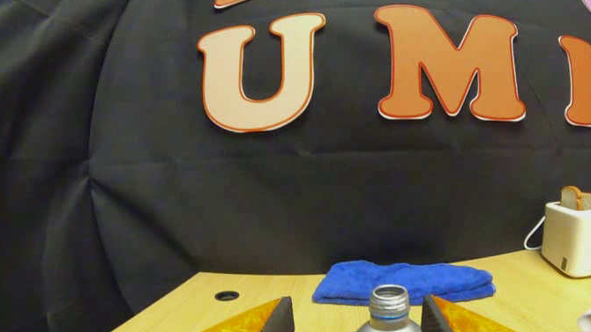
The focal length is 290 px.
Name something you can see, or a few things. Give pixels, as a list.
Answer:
- folded blue towel (404, 283)

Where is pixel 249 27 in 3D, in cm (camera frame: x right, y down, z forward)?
(-12.4, -36.6, 58.8)

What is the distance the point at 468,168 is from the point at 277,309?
573 millimetres

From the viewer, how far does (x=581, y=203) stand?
0.370 m

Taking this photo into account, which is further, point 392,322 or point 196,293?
point 196,293

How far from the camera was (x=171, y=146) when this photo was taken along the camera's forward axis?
0.618 meters

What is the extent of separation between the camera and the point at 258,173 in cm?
59.2

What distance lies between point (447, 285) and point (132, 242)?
0.736 meters

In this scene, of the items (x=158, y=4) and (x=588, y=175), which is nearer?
(x=588, y=175)

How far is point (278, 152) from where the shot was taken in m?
0.581

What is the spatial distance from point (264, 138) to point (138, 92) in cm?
38.1

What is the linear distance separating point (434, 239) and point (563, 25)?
832 millimetres

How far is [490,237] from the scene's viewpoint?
547 mm

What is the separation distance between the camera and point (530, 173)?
52.3 cm

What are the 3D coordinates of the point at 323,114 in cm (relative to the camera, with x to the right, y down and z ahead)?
(5.4, -12.0, 56.2)

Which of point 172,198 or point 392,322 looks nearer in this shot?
point 392,322

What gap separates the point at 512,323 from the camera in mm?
262

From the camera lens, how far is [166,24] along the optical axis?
631 mm
